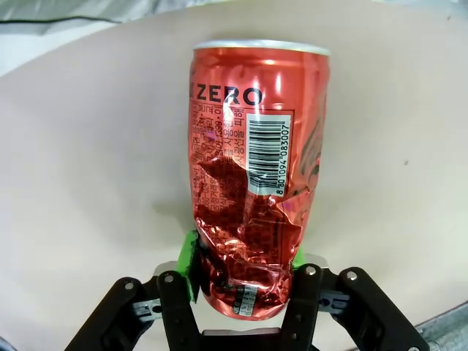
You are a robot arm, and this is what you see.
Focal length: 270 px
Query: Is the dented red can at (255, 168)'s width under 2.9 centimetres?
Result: No.
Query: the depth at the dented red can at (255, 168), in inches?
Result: The dented red can at (255, 168) sits about 3.6 inches away.
